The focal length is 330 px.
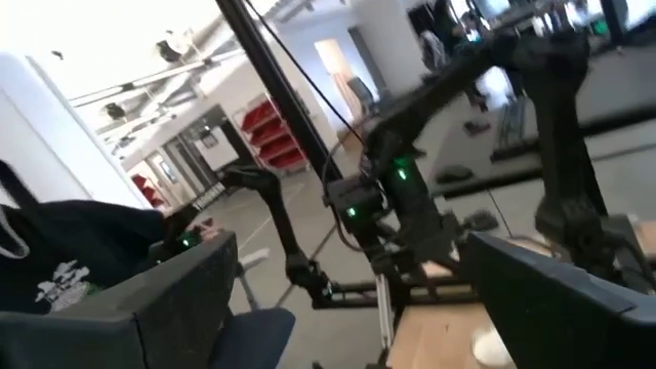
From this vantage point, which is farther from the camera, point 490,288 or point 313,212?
point 313,212

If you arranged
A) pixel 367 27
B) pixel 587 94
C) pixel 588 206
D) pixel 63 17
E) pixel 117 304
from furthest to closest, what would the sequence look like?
1. pixel 367 27
2. pixel 63 17
3. pixel 587 94
4. pixel 588 206
5. pixel 117 304

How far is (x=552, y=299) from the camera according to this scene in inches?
2.85

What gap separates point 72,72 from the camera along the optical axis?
386.4cm

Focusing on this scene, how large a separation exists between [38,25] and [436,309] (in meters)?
4.369

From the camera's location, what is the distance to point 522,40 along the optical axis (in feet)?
1.359

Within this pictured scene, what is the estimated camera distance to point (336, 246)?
3286 millimetres

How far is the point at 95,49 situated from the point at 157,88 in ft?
4.002

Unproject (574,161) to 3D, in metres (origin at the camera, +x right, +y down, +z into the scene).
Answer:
(0.355, -0.036, 0.468)

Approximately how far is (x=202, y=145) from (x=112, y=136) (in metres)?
1.268

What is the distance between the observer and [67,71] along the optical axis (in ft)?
12.478

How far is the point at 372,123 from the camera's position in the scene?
439 mm

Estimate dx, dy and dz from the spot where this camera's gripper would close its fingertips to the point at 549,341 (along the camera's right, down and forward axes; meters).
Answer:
(0.040, 0.016, -0.036)

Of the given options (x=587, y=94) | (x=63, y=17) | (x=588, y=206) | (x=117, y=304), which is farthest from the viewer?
(x=63, y=17)

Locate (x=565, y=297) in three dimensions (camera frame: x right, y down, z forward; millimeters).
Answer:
(50, 23, 69)

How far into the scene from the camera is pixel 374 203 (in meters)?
0.453

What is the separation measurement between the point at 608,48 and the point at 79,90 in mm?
5066

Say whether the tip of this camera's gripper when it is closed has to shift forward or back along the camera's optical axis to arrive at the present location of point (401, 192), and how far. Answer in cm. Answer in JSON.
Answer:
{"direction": "forward", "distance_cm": 33.8}

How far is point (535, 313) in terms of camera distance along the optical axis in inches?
3.06

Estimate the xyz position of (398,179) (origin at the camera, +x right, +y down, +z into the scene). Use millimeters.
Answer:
(98, -9, 446)

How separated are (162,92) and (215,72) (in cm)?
90.3

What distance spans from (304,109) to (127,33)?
4.661 m

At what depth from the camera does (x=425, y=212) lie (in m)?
0.442

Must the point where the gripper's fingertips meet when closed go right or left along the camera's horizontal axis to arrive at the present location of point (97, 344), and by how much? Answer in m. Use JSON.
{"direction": "left", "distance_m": 0.045}

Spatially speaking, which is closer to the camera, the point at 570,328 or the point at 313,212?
the point at 570,328

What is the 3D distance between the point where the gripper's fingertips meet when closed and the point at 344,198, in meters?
0.350

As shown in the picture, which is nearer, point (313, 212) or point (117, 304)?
point (117, 304)
